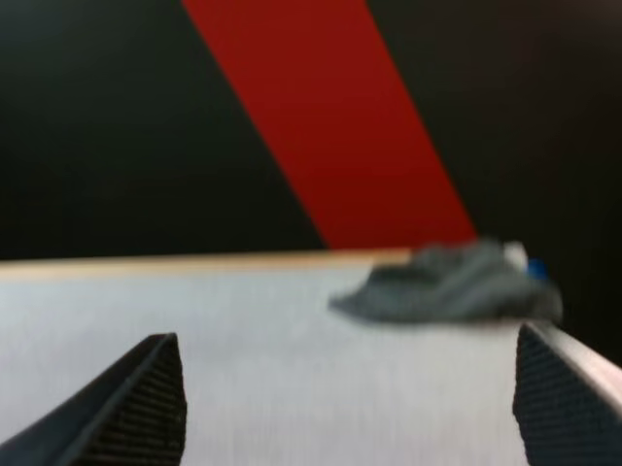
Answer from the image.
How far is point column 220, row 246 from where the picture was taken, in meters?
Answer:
roughly 1.109 meters
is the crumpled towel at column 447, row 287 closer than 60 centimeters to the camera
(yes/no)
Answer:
no
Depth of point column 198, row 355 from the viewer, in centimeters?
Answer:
roughly 68.9 centimeters
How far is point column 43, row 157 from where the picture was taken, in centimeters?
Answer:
roughly 107.6 centimeters
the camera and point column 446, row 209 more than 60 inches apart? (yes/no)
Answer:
no
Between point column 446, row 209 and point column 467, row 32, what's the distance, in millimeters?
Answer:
roughly 288 millimeters
